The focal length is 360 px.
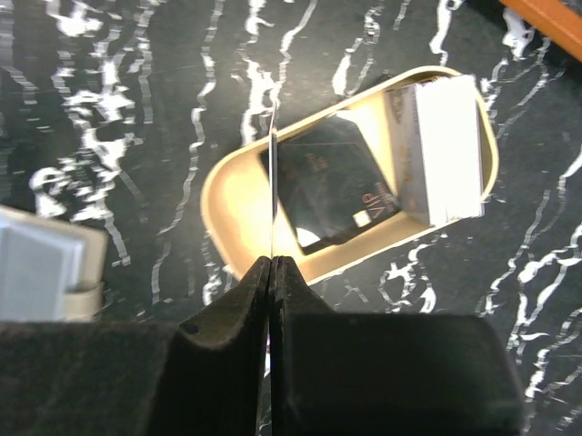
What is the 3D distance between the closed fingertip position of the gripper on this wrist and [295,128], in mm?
101

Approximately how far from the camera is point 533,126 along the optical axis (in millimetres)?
268

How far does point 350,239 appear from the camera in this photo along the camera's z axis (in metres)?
0.270

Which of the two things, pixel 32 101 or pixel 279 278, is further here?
pixel 32 101

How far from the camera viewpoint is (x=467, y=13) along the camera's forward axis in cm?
24.4

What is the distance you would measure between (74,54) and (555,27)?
0.314 metres

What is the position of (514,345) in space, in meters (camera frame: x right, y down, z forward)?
(0.201, 0.112, 0.320)

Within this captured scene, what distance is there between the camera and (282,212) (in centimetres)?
26.8

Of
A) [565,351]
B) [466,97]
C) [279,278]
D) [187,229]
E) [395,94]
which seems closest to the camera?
[279,278]

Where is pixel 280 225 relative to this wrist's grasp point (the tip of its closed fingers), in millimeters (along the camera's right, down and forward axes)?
(0, -14, 122)

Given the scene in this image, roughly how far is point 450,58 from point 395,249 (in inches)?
5.74

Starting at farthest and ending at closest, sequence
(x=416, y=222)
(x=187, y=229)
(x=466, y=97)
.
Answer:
(x=187, y=229) > (x=416, y=222) > (x=466, y=97)

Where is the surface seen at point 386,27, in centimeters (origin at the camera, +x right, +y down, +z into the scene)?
(6.5, -13.3, 24.4)

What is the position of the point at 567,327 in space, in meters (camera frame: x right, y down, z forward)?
(0.248, 0.095, 0.317)

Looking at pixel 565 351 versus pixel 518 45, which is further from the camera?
pixel 565 351

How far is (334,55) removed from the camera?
0.247m

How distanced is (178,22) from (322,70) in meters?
0.102

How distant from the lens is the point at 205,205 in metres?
0.228

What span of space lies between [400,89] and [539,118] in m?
0.129

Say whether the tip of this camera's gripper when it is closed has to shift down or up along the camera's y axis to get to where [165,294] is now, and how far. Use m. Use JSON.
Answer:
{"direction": "down", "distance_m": 0.043}

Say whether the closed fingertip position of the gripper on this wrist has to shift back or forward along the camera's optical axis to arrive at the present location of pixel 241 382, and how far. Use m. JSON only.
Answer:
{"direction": "back", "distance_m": 0.094}

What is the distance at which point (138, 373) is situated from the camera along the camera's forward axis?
3.0 cm

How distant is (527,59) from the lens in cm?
25.5

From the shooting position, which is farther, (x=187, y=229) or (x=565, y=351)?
(x=565, y=351)

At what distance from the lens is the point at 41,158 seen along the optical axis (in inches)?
10.06

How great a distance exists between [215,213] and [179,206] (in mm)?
41

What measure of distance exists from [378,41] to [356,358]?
26.1cm
